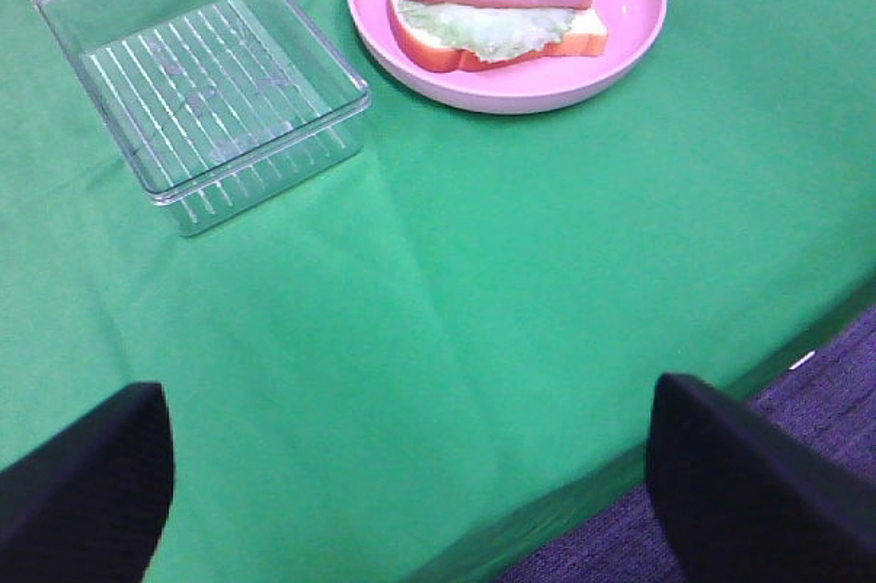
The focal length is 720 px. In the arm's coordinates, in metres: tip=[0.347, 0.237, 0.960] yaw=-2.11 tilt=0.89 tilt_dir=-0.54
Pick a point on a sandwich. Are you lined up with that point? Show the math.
Sandwich: pixel (486, 2)
Where the gripper would land if lowered straight down: (395, 572)
Offset right in the picture: about 0.056 m
Offset up in the picture: about 0.337 m
Picture right, in the arm's axes = (cos(yaw), sin(yaw)) = (cos(-2.11), sin(-2.11)) = (-0.513, -0.858)
Picture up, in the arm's axes = (-sin(yaw), cos(yaw)) = (0.858, -0.513)
Move = offset right * picture right + offset up * picture up = 0.056 * (-0.513, -0.858) + 0.337 * (0.858, -0.513) = (0.260, -0.221) m
New position = tip + move = (0.347, 0.237) + (0.260, -0.221) = (0.607, 0.016) m
Length of the move = sqrt(0.260^2 + (-0.221)^2) = 0.341 m
Lined up (within 0.02 m)? 0.341 >= 0.02, so no
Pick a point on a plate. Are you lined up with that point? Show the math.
Plate: pixel (544, 83)
Where the gripper would land if lowered straight down: (395, 572)
Offset right in the picture: about 0.094 m
Offset up in the picture: about 0.288 m
Picture right, in the arm's axes = (cos(yaw), sin(yaw)) = (cos(-2.11), sin(-2.11)) = (-0.513, -0.858)
Picture up, in the arm's axes = (-sin(yaw), cos(yaw)) = (0.858, -0.513)
Move = offset right * picture right + offset up * picture up = 0.094 * (-0.513, -0.858) + 0.288 * (0.858, -0.513) = (0.199, -0.228) m
New position = tip + move = (0.347, 0.237) + (0.199, -0.228) = (0.546, 0.009) m
Length of the move = sqrt(0.199^2 + (-0.228)^2) = 0.303 m
Lined up (within 0.02 m)? 0.303 >= 0.02, so no
